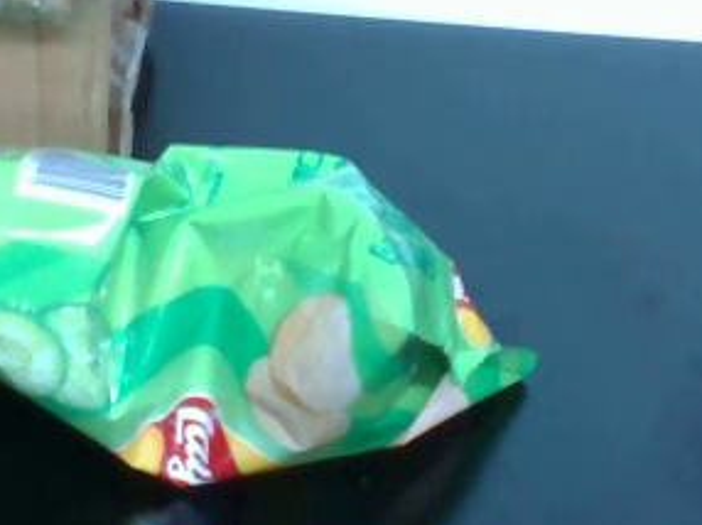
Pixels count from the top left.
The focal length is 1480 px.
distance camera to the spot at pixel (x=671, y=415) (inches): 17.5
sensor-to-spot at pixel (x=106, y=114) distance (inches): 18.3
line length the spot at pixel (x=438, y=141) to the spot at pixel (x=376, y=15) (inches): 4.4
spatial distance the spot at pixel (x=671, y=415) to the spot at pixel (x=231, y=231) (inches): 5.9
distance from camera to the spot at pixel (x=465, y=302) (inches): 17.2
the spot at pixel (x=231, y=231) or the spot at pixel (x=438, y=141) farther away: spot at pixel (x=438, y=141)
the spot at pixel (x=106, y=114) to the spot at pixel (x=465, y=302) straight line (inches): 5.0
